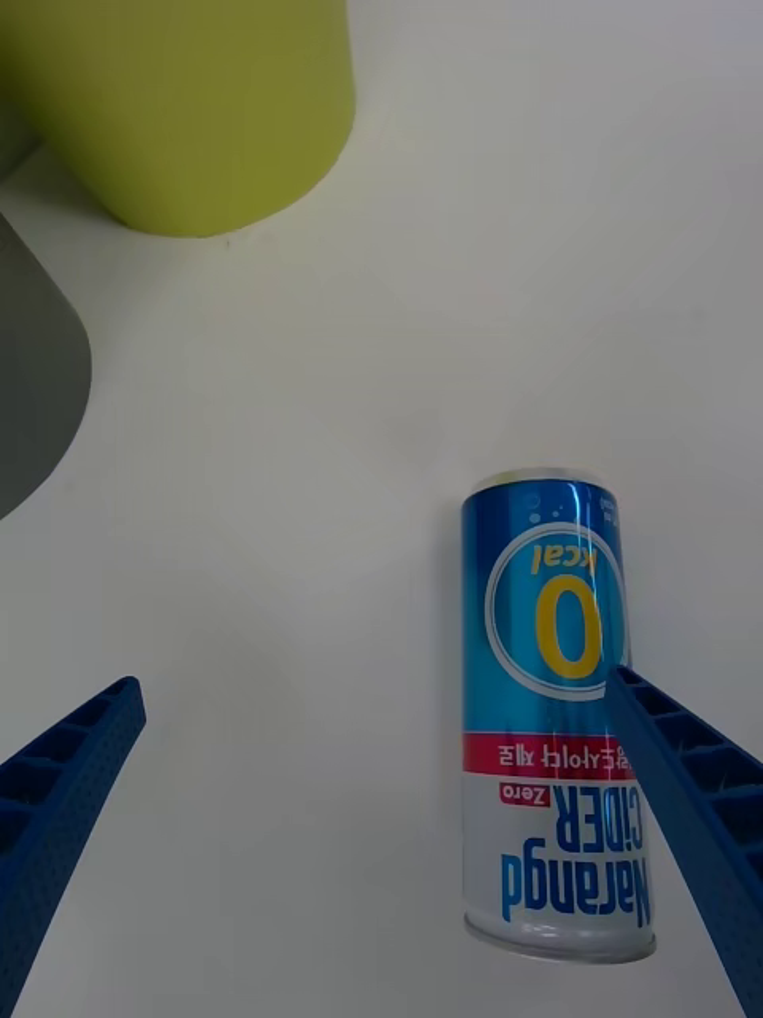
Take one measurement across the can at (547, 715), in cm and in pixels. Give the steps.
Real size: about 12.9 cm
Edges: (533, 472), (561, 958)
Size in the image = sqrt((561 - 533)^2 + (958 - 472)^2) = 487 px
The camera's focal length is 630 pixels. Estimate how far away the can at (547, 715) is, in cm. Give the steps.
Depth = focal length * real size / size in the image = 630 * 12.9 / 487 = 16.7 cm
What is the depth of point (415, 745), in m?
0.22
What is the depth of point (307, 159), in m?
0.30
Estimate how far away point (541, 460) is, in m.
0.25
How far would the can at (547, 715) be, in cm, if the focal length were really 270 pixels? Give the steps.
Depth = focal length * real size / size in the image = 270 * 12.9 / 487 = 7.2 cm
